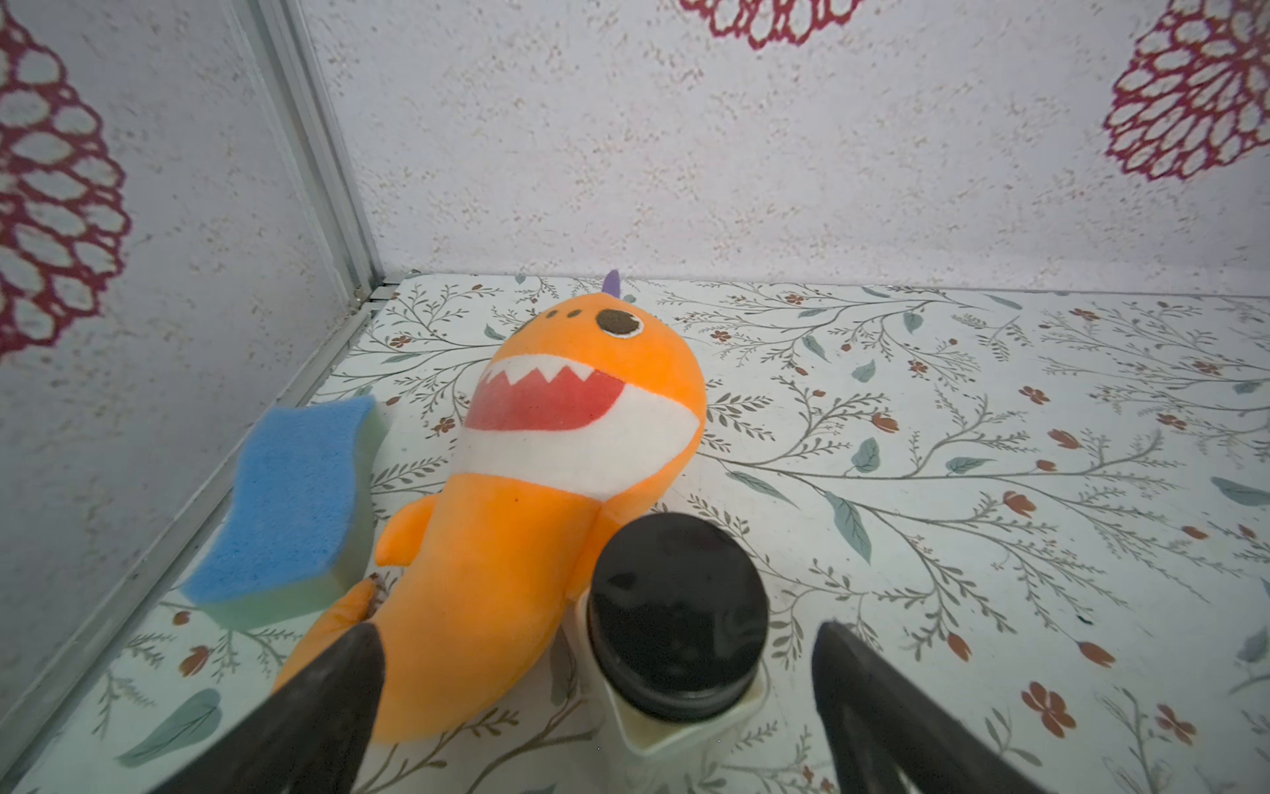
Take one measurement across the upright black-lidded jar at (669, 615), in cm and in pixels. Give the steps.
Physical size ≈ 4.2 cm
Edge pixels: (589, 598), (767, 637)
Apparent size = √((767 − 589)² + (637 − 598)²) = 182 px
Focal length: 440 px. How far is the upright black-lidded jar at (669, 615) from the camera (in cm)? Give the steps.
Depth = focal length × physical size ÷ apparent size = 440 × 4.2 ÷ 182 = 10.2 cm
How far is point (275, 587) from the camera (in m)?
0.19
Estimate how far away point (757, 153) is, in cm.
38.9
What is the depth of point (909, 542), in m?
0.22
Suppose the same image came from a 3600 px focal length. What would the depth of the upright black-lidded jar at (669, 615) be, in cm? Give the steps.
Depth = focal length × physical size ÷ apparent size = 3600 × 4.2 ÷ 182 = 83.1 cm
